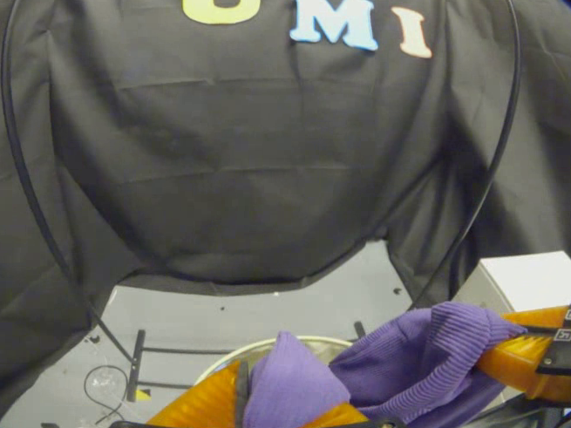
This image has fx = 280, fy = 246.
The spot at (403, 305) lies at roughly 116 cm from the camera.
The camera sees the spot at (254, 287) at a depth of 121 cm.
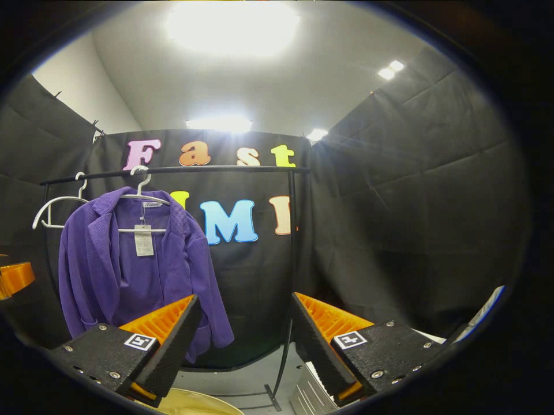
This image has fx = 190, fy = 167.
The paper tag at (142, 239) lies at roughly 37 cm from the camera.
The camera sees the jacket at (135, 270) at a depth of 33 cm.
